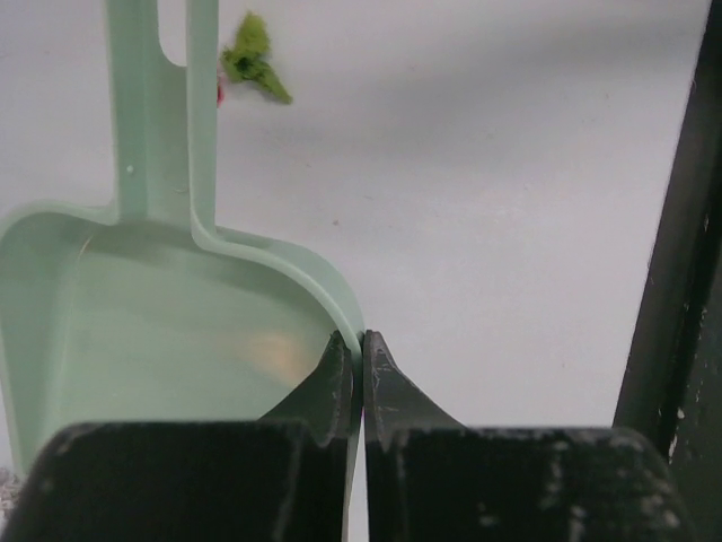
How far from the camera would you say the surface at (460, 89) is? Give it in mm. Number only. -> 361
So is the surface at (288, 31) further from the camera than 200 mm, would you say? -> yes
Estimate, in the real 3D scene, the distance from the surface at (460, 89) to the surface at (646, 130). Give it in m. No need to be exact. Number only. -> 0.15
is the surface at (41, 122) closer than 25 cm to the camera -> no
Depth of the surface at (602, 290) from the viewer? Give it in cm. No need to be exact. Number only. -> 34
